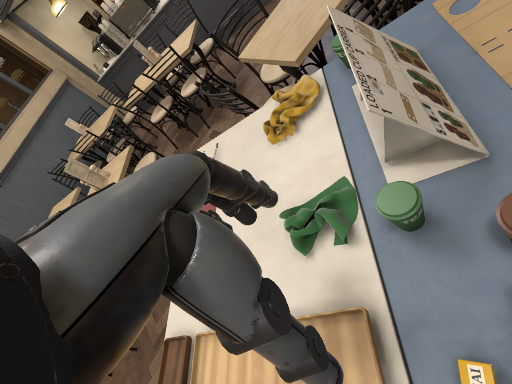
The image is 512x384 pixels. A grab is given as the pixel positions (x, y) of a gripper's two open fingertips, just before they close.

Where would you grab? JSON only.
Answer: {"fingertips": [[381, 219], [422, 191]]}

